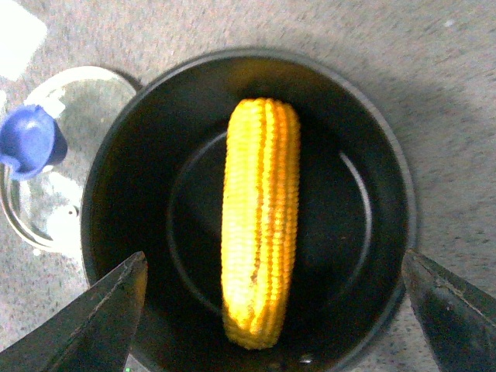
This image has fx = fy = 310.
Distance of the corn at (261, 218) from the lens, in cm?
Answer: Approx. 18.2 cm
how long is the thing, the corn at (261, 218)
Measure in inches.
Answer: Approx. 5.9 in
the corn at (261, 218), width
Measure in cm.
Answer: Approx. 4.7 cm
